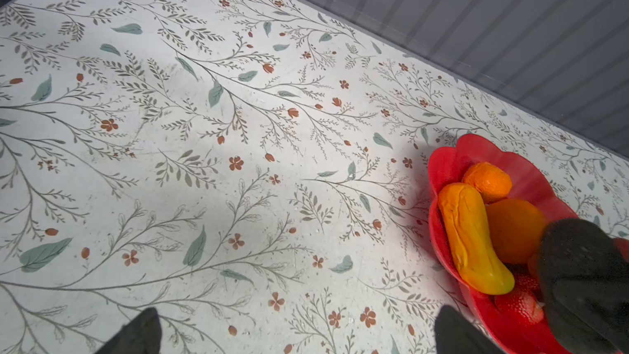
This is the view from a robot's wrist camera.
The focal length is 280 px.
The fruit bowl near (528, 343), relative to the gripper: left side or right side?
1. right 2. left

1

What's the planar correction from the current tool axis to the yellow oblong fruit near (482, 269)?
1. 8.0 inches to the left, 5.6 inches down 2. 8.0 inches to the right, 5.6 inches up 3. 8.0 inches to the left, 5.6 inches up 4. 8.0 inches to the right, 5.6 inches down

4

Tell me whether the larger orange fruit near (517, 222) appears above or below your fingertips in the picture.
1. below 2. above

2

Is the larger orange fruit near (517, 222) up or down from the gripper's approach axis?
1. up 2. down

2

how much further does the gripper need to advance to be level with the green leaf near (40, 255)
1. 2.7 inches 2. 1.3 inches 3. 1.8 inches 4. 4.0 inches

4

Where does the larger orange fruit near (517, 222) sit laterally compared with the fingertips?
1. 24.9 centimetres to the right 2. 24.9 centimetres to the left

1

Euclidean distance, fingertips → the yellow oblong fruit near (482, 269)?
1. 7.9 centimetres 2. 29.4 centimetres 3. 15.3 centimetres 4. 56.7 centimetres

2

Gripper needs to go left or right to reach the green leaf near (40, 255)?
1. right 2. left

2

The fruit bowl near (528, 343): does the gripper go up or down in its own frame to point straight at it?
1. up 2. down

2

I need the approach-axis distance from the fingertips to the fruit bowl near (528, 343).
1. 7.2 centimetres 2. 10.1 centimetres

2

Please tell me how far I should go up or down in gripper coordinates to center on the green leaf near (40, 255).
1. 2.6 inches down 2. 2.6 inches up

1

